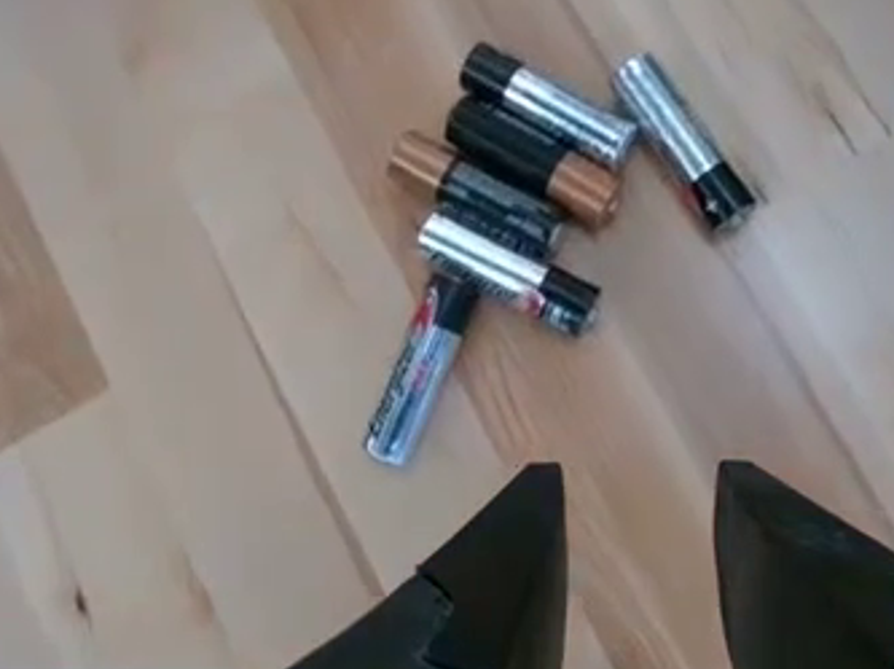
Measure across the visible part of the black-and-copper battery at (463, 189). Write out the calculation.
True span: about 5.0 cm
Edge pixels: (394, 152), (557, 240)
Apparent span = sqrt((557 - 394)^2 + (240 - 152)^2) = 185 px
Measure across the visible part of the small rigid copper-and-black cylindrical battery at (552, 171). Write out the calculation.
True span: about 5.0 cm
Edge pixels: (449, 115), (616, 206)
Apparent span = sqrt((616 - 449)^2 + (206 - 115)^2) = 190 px
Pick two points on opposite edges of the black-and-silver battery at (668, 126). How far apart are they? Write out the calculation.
True span: about 5.1 cm
Edge pixels: (624, 66), (740, 224)
Apparent span = sqrt((740 - 624)^2 + (224 - 66)^2) = 196 px
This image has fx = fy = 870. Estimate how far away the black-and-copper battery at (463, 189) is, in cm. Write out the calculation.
Depth = focal length * true span / apparent span = 870 * 5.0 / 185 = 23.5 cm
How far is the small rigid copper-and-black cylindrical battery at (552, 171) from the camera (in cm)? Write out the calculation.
Depth = focal length * true span / apparent span = 870 * 5.0 / 190 = 22.9 cm
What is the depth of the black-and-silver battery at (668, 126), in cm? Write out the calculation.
Depth = focal length * true span / apparent span = 870 * 5.1 / 196 = 22.6 cm
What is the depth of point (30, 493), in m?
0.241
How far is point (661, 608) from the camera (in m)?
0.219
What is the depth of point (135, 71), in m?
0.253
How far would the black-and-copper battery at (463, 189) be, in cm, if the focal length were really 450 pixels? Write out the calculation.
Depth = focal length * true span / apparent span = 450 * 5.0 / 185 = 12.2 cm
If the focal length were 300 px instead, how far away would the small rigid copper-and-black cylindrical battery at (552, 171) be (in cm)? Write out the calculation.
Depth = focal length * true span / apparent span = 300 * 5.0 / 190 = 7.9 cm
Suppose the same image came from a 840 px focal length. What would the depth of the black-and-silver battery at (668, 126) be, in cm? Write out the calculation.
Depth = focal length * true span / apparent span = 840 * 5.1 / 196 = 21.9 cm
